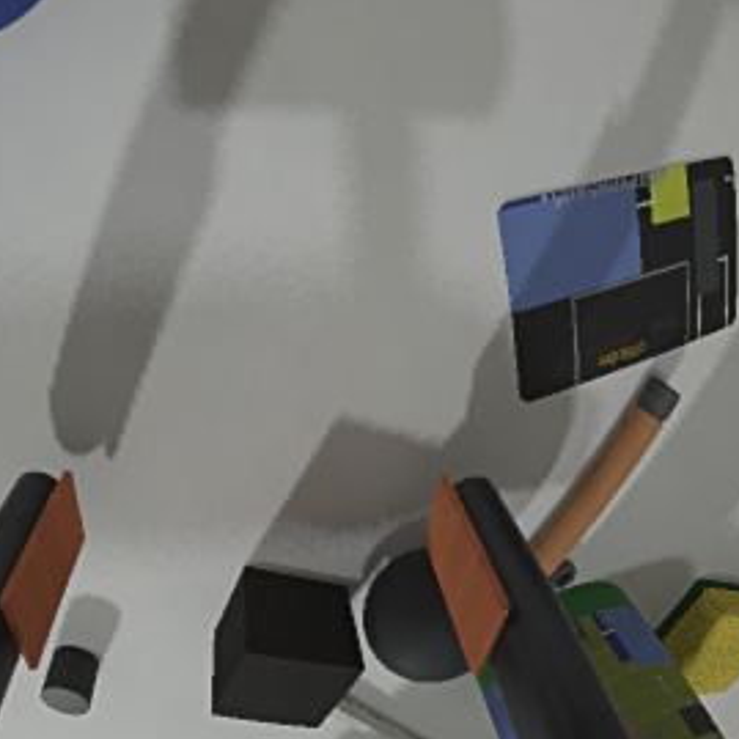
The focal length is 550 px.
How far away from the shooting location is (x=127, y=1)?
88mm

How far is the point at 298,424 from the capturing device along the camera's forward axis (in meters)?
0.134

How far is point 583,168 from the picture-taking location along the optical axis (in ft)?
0.409

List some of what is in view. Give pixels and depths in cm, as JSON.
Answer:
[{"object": "cap", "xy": [70, 679], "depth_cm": 13.8}, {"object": "block", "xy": [284, 649], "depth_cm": 12.5}, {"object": "marker", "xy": [605, 473], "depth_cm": 15.3}, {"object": "pencil", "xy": [385, 732], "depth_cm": 19.0}, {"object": "card", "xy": [619, 270], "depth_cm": 13.7}, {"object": "ball", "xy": [413, 622], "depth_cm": 12.7}]

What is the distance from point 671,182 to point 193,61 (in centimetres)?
12.6

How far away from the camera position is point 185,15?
0.092 m

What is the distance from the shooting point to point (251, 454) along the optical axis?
134 mm

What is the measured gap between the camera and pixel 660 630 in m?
0.215

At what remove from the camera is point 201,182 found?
10.7 centimetres

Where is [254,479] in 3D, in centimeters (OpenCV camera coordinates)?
(-2.9, 2.9, 13.7)

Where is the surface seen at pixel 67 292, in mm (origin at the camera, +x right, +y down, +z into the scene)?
(-68, -17, 109)

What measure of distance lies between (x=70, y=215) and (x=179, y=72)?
4.0 cm

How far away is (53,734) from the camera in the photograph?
0.172 metres
